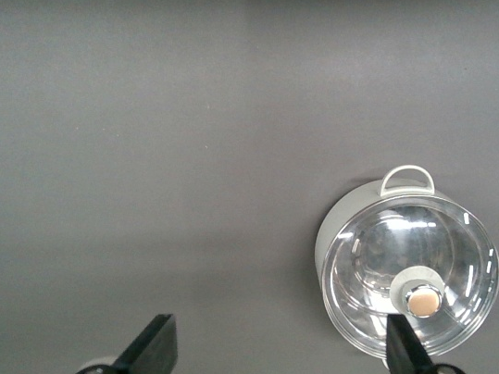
**teleop here, will the round tan knob fit between the pads at 0.066 m open?
A. No
B. Yes**
B. Yes

**When you look at this picture and think about how far things are from the camera, which would you say is nearer, the pale grey-green metal pot or the round tan knob?
A. the pale grey-green metal pot
B. the round tan knob**
B. the round tan knob

**I'm wondering how far the pale grey-green metal pot near x=369, y=241 is from the round tan knob near x=424, y=301.
A. 0.451 m
B. 0.276 m
C. 0.169 m
D. 0.104 m**
C. 0.169 m

